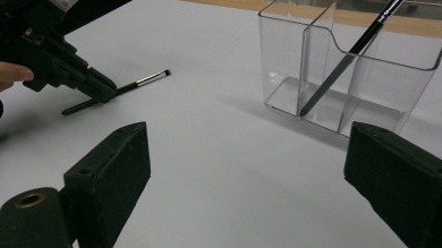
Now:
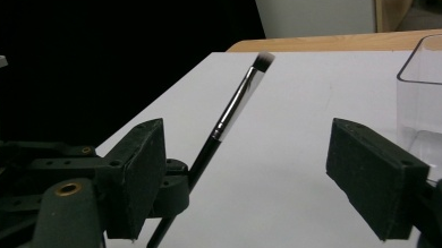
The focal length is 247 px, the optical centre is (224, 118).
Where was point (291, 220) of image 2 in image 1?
[172, 136]
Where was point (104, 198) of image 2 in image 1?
on the gripper
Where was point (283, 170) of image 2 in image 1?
[178, 100]
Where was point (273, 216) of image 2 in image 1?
[158, 134]
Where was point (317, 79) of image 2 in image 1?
[230, 32]
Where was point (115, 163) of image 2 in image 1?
on the gripper
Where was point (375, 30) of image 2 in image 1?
hidden
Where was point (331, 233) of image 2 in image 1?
[200, 145]
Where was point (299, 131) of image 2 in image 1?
[201, 71]
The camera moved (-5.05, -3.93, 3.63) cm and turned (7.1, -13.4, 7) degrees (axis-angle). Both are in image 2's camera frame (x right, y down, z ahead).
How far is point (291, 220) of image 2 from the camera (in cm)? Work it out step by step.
Same point in image 1: (172, 136)
Lens distortion: small
With the camera's turn undone = (172, 136) rotated by (-7.1, 13.4, -7) degrees = (234, 169)
Disparity in x = 234 - 291 = -57 px
Pixels from centre = 234 - 224 = 10 px
Depth = (focal length * move right - pixels from centre * move ahead) / disparity = (247 * (-5.05) - 10 * 3.63) / (-57) = (-1247.35 - 36.3) / (-57) = -1283.65 / (-57) = 22.5 cm
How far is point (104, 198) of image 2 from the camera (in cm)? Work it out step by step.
Same point in image 1: it moves with the camera, so can't triangulate
Depth ~ 6.6 cm
